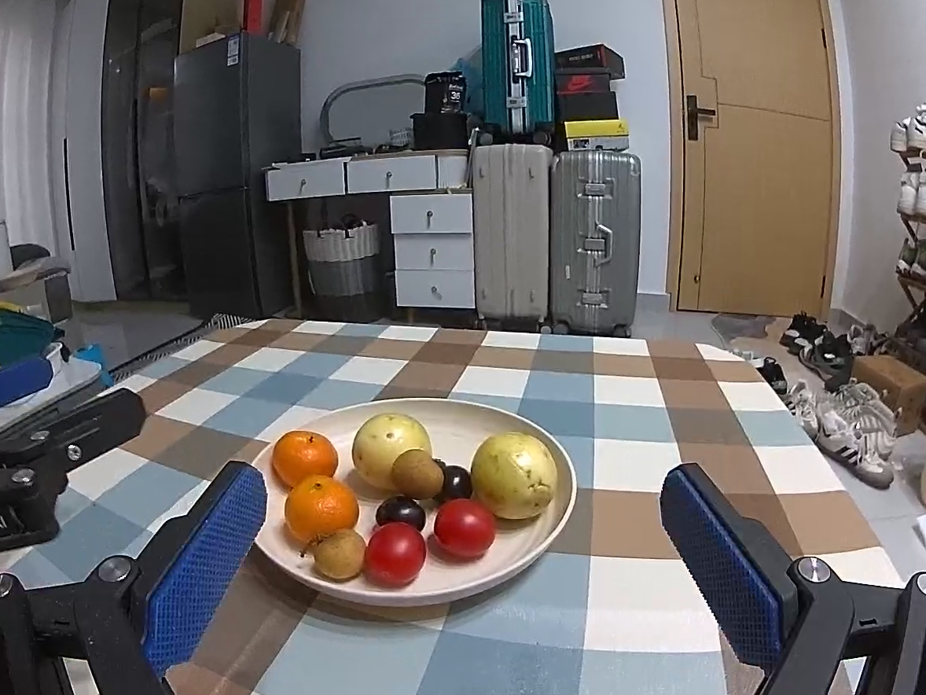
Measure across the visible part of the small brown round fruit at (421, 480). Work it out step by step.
True size ≈ 3.0 cm
Edges: (397, 456), (436, 495)
Size in pixels = √((436 − 397)² + (495 − 456)²) = 55 px
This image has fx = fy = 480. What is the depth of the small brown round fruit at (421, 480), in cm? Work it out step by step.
Distance = focal length × true size / size in pixels = 480 × 3.0 / 55 = 26.2 cm
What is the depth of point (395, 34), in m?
2.276
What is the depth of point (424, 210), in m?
2.014
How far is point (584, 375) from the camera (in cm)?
47.8
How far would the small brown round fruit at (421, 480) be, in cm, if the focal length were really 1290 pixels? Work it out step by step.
Distance = focal length × true size / size in pixels = 1290 × 3.0 / 55 = 70.4 cm
